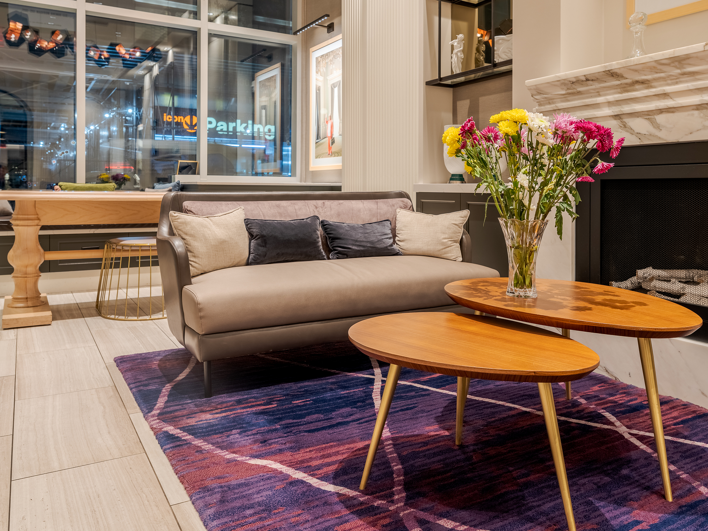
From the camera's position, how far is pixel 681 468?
1857 mm

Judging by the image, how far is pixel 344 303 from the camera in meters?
2.81

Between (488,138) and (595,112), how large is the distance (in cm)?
115

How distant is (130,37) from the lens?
6.56 meters

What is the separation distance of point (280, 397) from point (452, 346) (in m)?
1.14

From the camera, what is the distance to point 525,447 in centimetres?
202

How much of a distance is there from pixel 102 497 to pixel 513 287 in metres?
1.43

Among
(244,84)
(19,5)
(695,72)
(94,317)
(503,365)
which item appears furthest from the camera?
(244,84)

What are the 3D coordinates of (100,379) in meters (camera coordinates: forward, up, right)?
(2.82, -0.52, -1.16)

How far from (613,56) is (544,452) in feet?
7.58

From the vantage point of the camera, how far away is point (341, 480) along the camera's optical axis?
5.88 feet

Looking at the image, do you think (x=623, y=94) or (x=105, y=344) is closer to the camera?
(x=623, y=94)

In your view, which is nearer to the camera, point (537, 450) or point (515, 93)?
point (537, 450)

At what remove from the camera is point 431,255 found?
351 centimetres

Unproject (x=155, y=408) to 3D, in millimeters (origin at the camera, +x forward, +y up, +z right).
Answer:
(2415, -564, -780)

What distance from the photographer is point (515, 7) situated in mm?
3373

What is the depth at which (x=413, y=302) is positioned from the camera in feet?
9.93

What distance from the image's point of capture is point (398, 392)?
2.58 m

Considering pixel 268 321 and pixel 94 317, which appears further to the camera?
pixel 94 317

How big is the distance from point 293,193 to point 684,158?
2023 millimetres

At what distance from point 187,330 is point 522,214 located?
5.01 feet

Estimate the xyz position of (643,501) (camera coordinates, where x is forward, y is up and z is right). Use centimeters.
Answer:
(165, -65, 80)

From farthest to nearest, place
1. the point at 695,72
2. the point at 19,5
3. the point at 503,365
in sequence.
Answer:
1. the point at 19,5
2. the point at 695,72
3. the point at 503,365
